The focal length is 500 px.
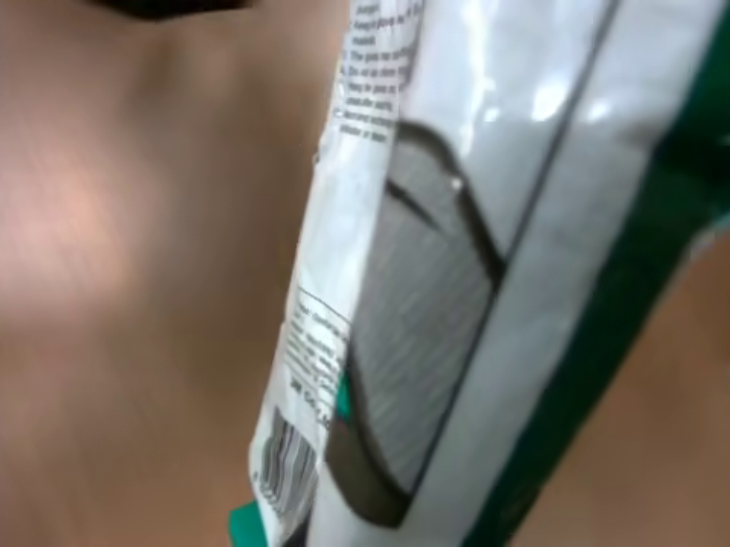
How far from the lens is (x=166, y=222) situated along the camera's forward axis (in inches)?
12.03

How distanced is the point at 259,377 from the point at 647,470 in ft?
0.749

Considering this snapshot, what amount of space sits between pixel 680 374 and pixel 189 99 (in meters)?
0.337

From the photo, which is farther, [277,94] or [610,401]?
[277,94]

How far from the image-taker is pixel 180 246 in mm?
303

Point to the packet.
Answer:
(522, 228)

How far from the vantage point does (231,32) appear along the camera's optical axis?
31.4 centimetres

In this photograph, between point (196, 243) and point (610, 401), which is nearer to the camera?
point (610, 401)

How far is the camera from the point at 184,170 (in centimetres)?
30.8

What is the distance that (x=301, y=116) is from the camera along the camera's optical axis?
11.99 inches

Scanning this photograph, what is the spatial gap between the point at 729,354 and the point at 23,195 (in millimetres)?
434

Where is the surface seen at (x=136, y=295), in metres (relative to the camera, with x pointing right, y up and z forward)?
(-0.137, -0.013, 0.303)

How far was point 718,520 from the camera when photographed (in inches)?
10.38

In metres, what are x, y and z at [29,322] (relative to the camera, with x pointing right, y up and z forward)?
(-0.202, -0.030, 0.308)

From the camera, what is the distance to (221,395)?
0.962 feet

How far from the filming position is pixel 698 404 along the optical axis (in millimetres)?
270

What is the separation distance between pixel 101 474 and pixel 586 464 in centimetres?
28.1
